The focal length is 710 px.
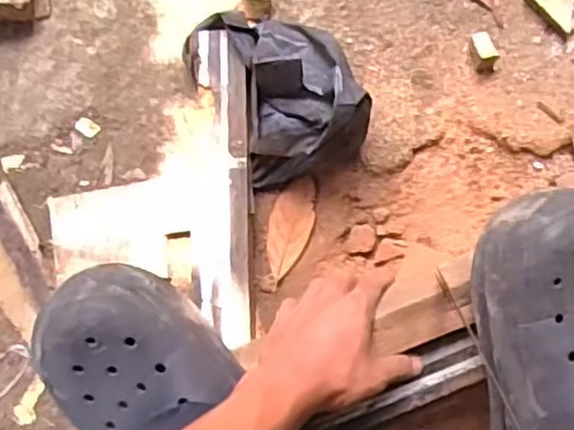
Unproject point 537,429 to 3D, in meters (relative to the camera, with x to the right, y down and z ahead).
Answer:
(0.172, 0.148, 0.467)

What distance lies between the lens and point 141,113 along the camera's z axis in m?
0.757

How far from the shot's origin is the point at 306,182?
2.328 feet

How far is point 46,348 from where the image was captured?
1.558 ft

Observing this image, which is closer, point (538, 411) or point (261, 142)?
point (538, 411)

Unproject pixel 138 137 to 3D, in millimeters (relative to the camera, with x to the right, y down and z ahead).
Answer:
(-153, -80, 756)

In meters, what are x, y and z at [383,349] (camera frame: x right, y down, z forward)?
(0.074, 0.103, 0.532)

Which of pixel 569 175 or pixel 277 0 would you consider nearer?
pixel 569 175

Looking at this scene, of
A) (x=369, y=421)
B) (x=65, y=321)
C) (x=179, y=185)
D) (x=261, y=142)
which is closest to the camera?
(x=65, y=321)

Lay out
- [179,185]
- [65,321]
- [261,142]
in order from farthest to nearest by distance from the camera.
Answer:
[179,185] > [261,142] > [65,321]

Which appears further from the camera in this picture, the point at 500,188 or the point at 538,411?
the point at 500,188

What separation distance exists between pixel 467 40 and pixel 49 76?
44.1 centimetres

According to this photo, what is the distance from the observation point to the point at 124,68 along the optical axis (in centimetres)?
76.7

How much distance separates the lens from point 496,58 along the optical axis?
67.5 centimetres

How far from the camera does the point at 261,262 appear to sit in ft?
2.322

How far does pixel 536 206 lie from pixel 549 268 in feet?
0.141

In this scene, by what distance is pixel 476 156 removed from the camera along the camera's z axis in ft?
2.265

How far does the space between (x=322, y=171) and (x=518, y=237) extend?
280mm

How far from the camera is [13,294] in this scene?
75.4 centimetres

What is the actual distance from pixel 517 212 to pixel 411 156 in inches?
9.45

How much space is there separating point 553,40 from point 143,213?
442mm

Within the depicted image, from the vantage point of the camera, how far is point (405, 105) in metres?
0.698

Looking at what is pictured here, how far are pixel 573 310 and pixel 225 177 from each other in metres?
0.355
